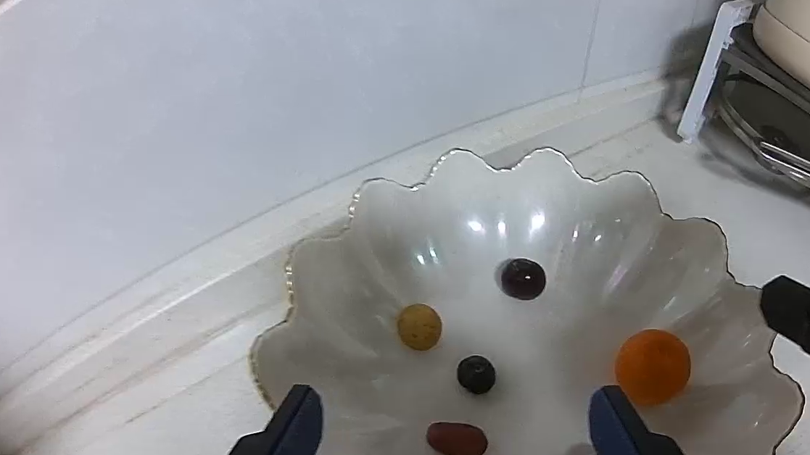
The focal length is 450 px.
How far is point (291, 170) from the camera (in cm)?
25.3
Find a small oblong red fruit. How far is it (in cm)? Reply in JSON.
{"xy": [458, 441], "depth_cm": 21.9}
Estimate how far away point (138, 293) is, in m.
0.229
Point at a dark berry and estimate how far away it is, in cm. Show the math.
Pixel: (523, 277)
Edge pixels: (500, 273), (544, 284)
Size in the image = √((544 − 500)² + (284 − 273)²) = 45 px
True size ≈ 2.9 cm
Depth = focal length × true size ÷ size in the image = 450 × 2.9 ÷ 45 = 29.0 cm
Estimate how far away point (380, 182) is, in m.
0.264
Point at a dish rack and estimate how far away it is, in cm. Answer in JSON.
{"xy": [732, 52], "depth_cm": 32.0}
